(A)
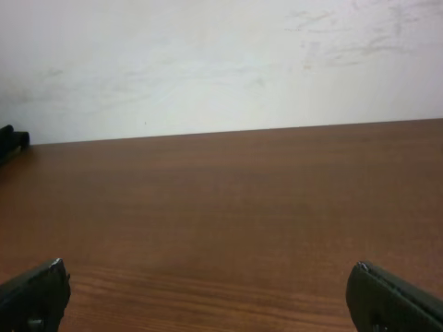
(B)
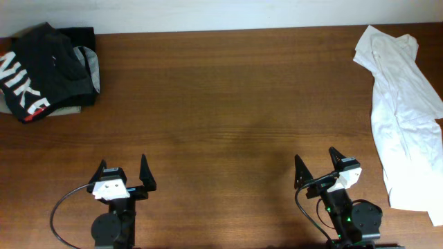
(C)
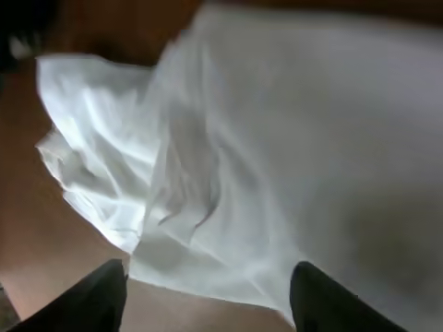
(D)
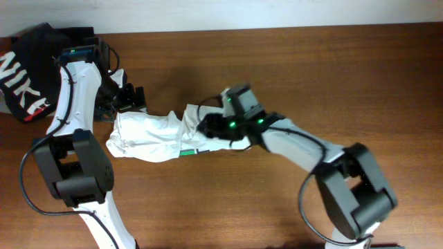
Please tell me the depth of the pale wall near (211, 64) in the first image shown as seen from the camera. That's 582 mm.
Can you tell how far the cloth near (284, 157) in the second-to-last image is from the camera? Estimated at 163 mm.
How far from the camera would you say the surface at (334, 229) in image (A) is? Looks like 348 mm.
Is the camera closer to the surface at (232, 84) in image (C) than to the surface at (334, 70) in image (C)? nope
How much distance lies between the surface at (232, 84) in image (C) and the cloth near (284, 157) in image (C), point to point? Roughly 55 mm in a straight line.
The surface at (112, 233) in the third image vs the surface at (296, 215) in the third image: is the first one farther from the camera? yep
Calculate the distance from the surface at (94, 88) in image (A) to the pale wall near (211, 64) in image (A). Roughly 276 mm in a straight line.
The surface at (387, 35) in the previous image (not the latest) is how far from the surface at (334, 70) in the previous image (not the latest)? The distance is about 24 mm.
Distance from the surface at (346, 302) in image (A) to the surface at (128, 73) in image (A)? My estimate is 567 mm.
